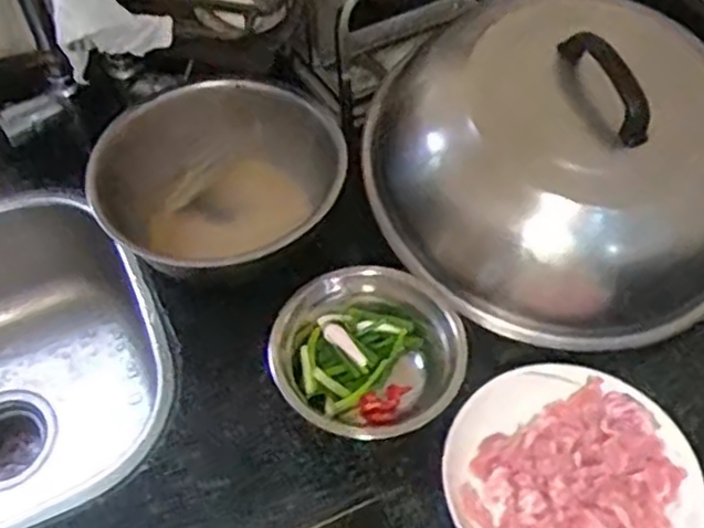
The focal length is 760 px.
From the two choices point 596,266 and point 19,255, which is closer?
point 596,266

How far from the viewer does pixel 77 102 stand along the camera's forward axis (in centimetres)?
77.1

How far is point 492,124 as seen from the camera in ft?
2.255

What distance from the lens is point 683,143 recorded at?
609mm

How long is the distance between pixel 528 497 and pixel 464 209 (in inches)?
9.86

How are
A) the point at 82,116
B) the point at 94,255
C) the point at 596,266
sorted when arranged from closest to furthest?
the point at 596,266
the point at 82,116
the point at 94,255

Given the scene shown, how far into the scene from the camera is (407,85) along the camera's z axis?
720 mm

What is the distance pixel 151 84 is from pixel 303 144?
0.577ft

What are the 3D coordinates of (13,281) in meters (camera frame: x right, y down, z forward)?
(-0.392, 0.020, 0.869)

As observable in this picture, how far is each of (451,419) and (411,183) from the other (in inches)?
9.29

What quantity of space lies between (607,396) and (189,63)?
1.710 feet

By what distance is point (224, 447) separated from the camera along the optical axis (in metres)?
0.622

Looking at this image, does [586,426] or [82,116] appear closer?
[586,426]

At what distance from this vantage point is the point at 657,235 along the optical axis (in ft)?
2.069

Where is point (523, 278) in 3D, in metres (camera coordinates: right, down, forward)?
(0.145, 0.013, 0.652)

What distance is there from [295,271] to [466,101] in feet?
0.739

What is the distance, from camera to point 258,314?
69.9 centimetres

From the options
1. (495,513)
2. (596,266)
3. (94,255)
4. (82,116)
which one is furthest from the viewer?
(94,255)

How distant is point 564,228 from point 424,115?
0.166m

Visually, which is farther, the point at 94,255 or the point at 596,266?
the point at 94,255

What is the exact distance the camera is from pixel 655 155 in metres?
0.618

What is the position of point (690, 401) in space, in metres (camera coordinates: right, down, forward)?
(0.280, 0.114, 0.641)

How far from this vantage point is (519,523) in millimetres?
564
